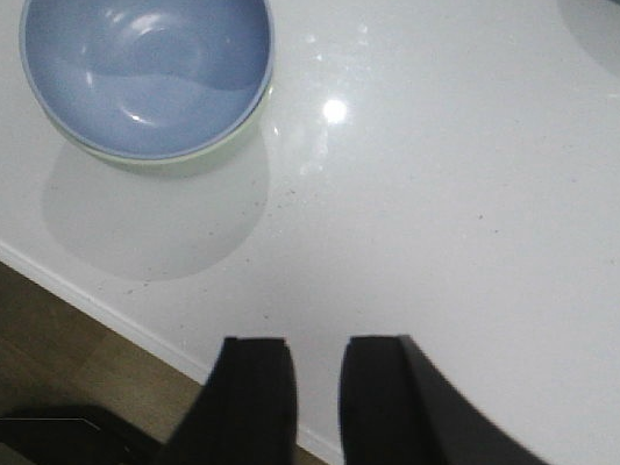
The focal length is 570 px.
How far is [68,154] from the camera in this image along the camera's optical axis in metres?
0.364

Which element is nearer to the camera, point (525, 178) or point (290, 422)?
point (290, 422)

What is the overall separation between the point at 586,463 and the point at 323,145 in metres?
0.235

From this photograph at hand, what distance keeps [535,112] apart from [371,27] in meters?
0.128

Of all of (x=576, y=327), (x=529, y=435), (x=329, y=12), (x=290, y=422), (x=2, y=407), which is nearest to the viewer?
(x=290, y=422)

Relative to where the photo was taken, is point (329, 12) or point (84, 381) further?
point (84, 381)

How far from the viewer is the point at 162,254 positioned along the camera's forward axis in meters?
0.343

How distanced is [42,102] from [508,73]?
29.8cm

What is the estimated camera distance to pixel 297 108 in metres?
0.383

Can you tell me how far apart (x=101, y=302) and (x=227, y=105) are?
14.0 centimetres

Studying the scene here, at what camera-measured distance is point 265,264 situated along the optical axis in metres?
0.343

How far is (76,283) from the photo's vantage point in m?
0.335

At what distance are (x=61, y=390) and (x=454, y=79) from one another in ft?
3.210

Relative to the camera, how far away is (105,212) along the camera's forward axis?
35.1 cm

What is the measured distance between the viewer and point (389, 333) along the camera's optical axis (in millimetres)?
330

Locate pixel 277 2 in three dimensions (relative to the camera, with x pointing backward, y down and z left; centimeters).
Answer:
(-41.5, -16.6, 2.4)

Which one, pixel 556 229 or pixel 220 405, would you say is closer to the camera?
pixel 220 405

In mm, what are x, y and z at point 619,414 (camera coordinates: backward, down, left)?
(-320, 100, -170)

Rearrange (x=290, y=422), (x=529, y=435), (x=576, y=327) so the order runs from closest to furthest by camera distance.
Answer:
(x=290, y=422)
(x=529, y=435)
(x=576, y=327)

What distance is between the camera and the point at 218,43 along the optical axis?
1.179 feet

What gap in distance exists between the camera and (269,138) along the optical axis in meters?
0.373

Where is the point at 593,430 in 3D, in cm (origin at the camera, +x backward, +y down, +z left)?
(-31.7, 10.8, -15.4)
